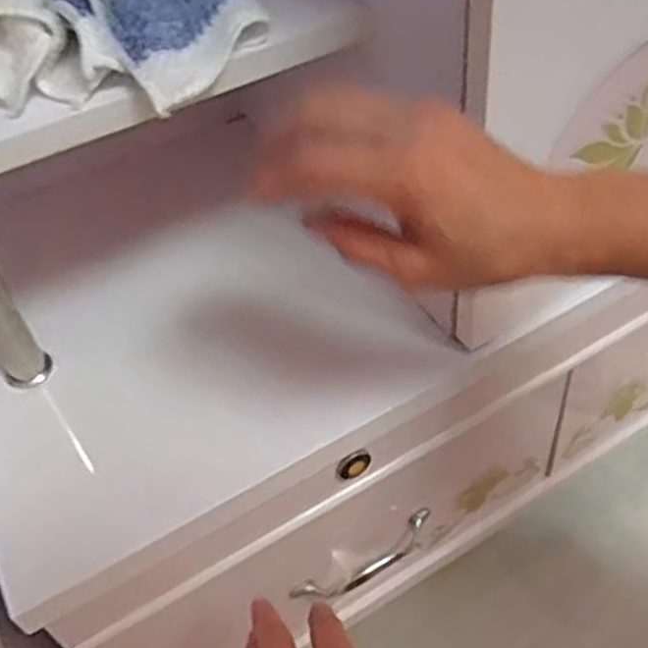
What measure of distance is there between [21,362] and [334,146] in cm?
30.5

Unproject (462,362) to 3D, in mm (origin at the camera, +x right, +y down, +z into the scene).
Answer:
(92, 26, 504)

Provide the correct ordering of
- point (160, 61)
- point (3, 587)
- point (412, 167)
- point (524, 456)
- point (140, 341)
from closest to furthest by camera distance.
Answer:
point (412, 167)
point (160, 61)
point (3, 587)
point (140, 341)
point (524, 456)

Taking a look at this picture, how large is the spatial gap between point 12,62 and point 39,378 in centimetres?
22.5

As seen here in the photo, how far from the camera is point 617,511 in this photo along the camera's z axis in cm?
78.4

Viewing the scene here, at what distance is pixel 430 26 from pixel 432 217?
0.742ft

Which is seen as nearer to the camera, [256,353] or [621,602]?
[256,353]

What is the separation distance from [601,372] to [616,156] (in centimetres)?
45.0

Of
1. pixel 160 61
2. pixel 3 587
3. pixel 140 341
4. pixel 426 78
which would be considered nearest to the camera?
pixel 160 61

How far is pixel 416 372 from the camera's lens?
1.676 ft

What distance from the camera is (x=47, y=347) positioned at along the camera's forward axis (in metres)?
0.533

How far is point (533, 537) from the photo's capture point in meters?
0.795

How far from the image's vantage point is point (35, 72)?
36.7 centimetres

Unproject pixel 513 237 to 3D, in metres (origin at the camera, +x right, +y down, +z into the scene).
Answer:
(0.075, -0.034, 0.297)

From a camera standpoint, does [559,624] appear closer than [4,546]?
No

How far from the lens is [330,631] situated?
1.296ft

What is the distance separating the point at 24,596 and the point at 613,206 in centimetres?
35.7

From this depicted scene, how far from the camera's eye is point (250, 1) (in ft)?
1.266

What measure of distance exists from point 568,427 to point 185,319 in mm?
528

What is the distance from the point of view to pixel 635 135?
46.0 centimetres

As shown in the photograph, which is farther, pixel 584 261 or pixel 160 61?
pixel 160 61

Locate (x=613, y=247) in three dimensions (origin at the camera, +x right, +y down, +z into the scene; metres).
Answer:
(0.114, -0.030, 0.296)

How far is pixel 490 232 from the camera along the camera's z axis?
29.4 cm
